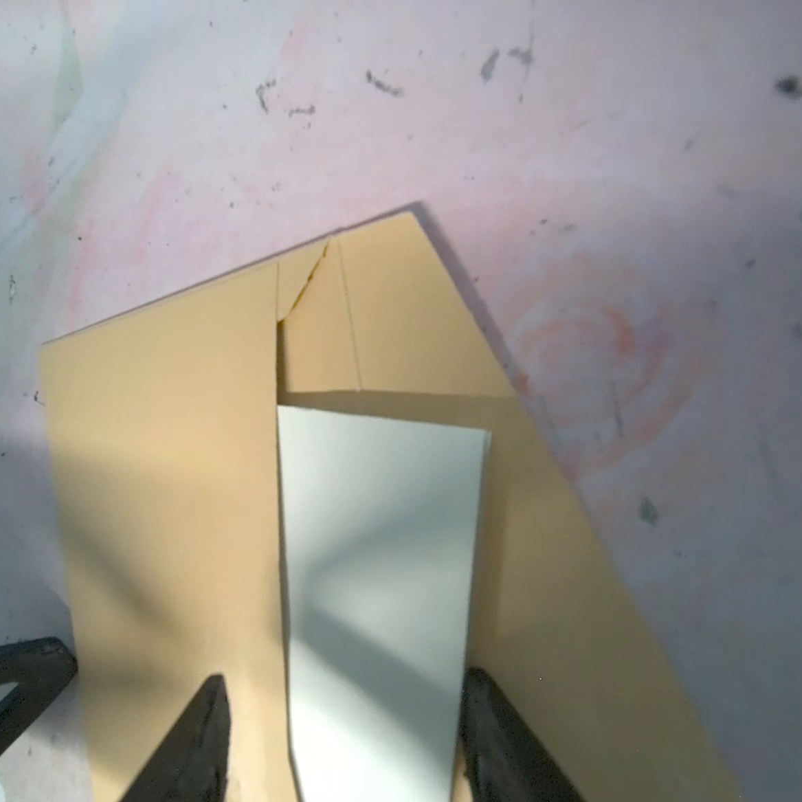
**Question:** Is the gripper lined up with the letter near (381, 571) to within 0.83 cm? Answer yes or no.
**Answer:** No

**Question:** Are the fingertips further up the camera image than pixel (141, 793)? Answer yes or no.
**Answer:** Yes

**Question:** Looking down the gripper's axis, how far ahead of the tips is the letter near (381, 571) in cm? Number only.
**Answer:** 1.6

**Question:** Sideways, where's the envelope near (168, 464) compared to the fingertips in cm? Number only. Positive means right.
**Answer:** -4.6

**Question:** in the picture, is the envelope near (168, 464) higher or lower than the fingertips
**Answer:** Higher

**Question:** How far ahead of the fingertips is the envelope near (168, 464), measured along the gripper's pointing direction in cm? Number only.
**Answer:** 5.1

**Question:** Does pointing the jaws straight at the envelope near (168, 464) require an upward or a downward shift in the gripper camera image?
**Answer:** up

